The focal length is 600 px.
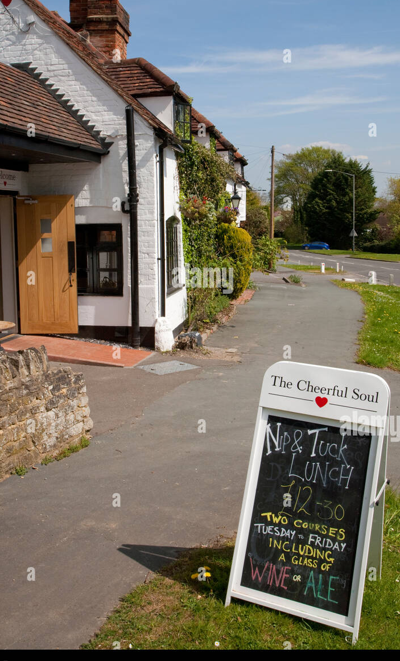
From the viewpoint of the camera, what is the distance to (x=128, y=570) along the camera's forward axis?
4149 mm

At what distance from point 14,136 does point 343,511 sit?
297 inches

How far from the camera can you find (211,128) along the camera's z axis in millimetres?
19238

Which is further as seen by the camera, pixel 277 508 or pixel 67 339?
pixel 67 339

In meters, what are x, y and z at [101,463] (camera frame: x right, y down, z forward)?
(-1.00, 1.35, 6.18)

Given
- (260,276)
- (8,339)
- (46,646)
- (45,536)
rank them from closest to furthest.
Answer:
(46,646)
(45,536)
(8,339)
(260,276)

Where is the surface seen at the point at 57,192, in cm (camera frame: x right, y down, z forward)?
(-275, -267, 1151)

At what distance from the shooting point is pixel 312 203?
66.5 m

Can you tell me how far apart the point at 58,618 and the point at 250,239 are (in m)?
16.1

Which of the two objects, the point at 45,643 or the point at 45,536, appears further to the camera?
the point at 45,536

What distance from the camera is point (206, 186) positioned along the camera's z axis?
15131 mm

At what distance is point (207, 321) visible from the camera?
48.9 ft

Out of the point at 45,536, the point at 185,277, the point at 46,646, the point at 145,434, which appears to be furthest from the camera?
the point at 185,277

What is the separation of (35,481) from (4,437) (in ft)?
1.64

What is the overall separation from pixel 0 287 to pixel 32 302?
91 cm

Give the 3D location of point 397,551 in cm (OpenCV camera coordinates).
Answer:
(141, 158, 437)

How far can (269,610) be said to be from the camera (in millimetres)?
3574

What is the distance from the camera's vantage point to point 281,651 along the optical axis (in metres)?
3.28

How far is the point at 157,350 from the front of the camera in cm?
1153

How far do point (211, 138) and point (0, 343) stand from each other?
1168 cm

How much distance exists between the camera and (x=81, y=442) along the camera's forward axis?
665 centimetres

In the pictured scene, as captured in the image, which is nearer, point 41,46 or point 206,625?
point 206,625

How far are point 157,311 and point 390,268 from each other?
1192 inches
